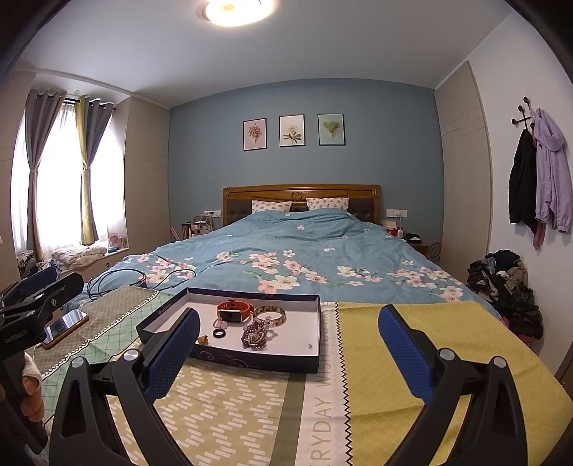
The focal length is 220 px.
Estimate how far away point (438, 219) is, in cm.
219.4
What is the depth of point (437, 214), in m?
2.184
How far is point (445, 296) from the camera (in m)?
0.592
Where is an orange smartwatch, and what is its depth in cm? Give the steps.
Pixel: (231, 311)
Endpoints: (216, 308), (251, 314)
Size in pixels = sqrt((251 - 216)^2 + (314 - 308)^2) = 36 px
Physical size ≈ 6.5 cm
Depth = focal length * physical size / size in pixels = 220 * 6.5 / 36 = 39.7 cm
